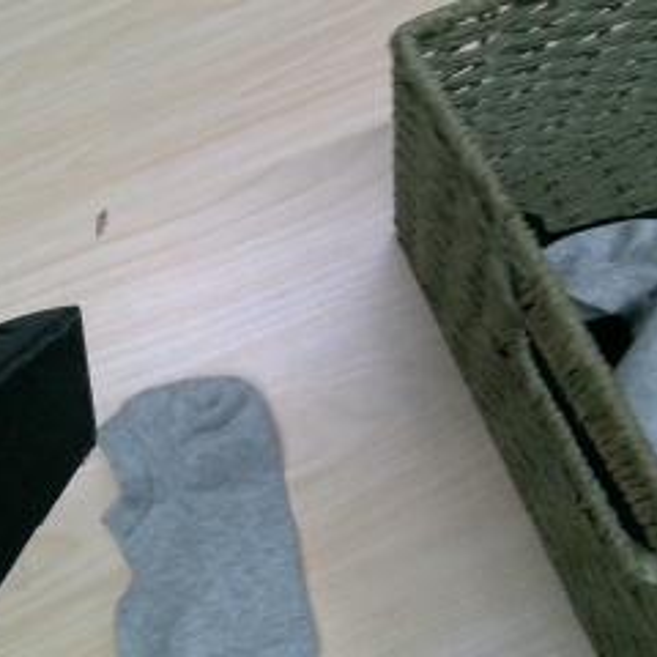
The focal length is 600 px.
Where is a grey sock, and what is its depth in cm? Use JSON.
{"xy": [201, 524], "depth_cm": 24.9}
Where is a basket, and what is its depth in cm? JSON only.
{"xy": [592, 110], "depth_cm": 25.7}
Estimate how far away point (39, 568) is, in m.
0.25
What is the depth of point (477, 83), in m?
0.21
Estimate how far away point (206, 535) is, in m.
0.25
